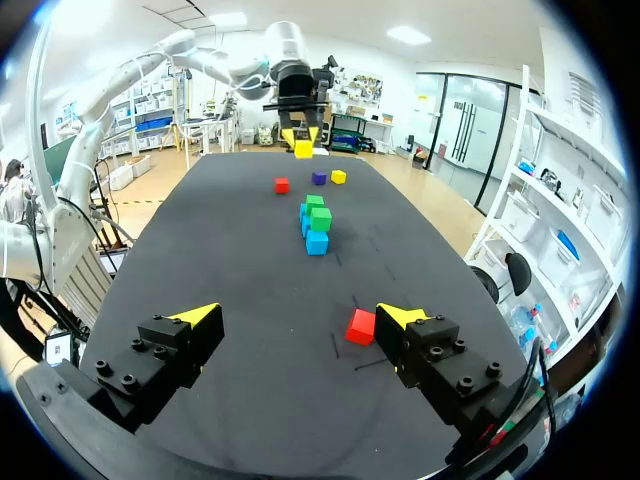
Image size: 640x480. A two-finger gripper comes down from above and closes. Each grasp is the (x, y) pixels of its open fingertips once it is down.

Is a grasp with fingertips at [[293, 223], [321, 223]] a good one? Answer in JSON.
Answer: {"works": false, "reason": "finger_hits_object"}

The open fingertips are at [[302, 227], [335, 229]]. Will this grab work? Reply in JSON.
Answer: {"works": true}

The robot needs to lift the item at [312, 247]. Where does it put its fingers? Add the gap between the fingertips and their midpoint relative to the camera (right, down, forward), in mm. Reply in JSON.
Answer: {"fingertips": [[301, 231], [334, 232]], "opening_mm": 56, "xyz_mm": [21, -2, 353]}

